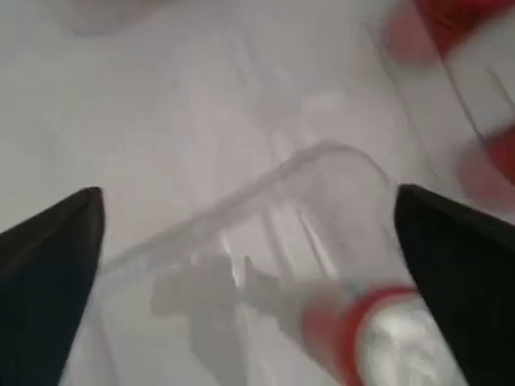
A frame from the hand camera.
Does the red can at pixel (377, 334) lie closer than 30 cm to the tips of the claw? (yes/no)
Yes
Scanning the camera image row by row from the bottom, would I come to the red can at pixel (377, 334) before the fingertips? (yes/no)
Yes
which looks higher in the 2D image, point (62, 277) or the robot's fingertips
The robot's fingertips
